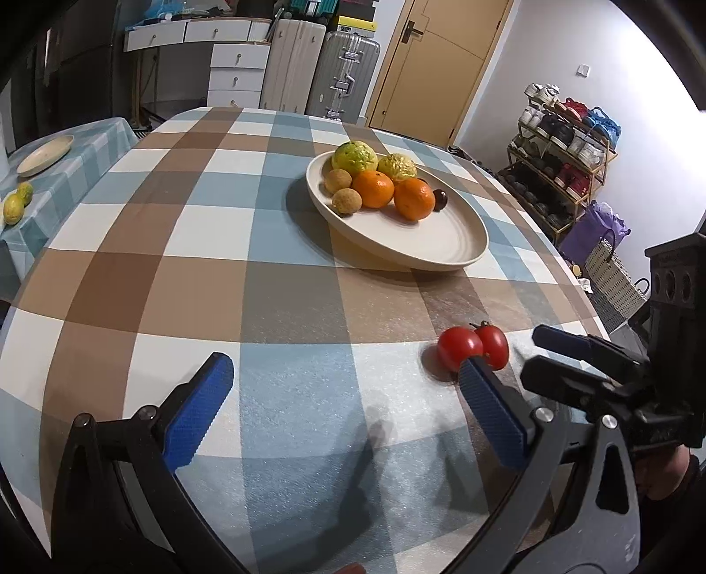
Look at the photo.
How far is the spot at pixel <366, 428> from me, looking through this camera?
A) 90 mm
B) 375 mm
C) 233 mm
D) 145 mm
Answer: D)
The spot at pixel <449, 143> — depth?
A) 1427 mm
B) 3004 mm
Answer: B)
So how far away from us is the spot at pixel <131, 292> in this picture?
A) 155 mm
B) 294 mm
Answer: A)
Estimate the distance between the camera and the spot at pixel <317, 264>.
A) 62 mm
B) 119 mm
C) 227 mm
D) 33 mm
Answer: C)
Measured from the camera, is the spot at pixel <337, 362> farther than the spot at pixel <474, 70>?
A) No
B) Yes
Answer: A)
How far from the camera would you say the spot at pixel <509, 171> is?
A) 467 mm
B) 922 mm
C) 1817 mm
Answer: C)
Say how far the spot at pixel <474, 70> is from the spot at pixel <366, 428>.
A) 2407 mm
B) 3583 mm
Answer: B)
